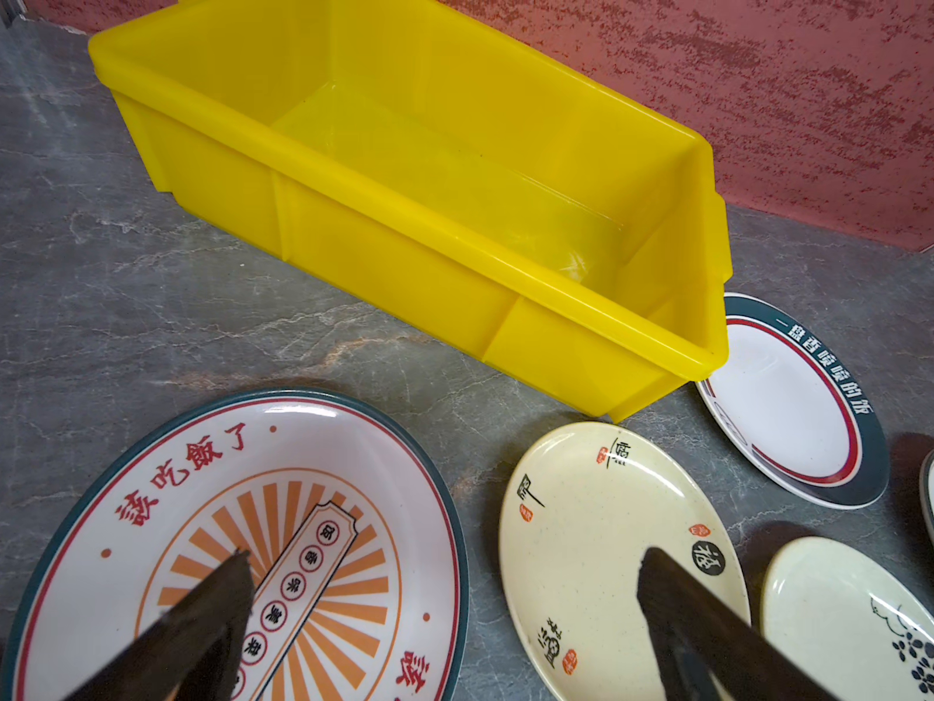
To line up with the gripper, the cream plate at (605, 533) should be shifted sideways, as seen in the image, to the left.
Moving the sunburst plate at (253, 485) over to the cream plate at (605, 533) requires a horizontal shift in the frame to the right.
